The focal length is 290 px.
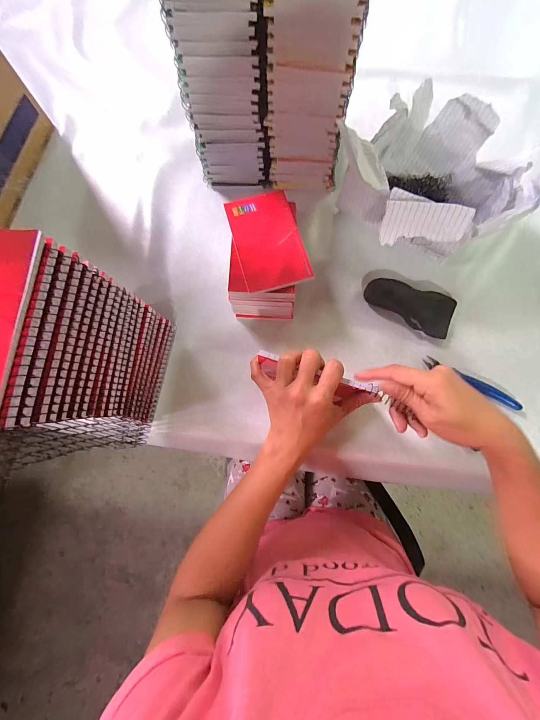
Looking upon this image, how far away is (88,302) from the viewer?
250mm

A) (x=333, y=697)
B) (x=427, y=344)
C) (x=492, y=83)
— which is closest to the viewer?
(x=333, y=697)

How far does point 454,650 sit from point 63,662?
1347 mm

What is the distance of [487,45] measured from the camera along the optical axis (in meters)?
0.531

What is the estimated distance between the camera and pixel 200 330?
414 mm

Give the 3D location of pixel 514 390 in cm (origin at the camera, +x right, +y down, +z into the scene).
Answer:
(31.6, 3.9, 37.0)

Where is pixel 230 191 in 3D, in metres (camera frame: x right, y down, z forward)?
(-0.062, -0.263, 0.465)

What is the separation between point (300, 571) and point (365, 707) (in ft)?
0.408

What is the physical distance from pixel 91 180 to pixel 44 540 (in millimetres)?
1203

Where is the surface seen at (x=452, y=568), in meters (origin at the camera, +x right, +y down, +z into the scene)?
(0.628, 0.717, 0.981)

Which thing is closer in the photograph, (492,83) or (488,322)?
(488,322)

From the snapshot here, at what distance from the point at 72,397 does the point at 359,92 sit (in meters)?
0.632

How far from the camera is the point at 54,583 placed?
1023mm

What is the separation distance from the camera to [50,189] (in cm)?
46.7

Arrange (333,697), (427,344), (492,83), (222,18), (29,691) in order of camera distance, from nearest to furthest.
(333,697) < (222,18) < (427,344) < (492,83) < (29,691)

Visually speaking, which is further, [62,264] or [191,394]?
[191,394]

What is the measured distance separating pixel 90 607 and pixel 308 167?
1.436 metres

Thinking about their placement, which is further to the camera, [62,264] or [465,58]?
[465,58]

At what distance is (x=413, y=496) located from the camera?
1039 millimetres

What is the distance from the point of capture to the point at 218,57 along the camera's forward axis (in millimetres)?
315

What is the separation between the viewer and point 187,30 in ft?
0.973

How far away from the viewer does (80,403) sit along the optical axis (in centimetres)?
24.9

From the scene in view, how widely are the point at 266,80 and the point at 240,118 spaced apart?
2.28 inches
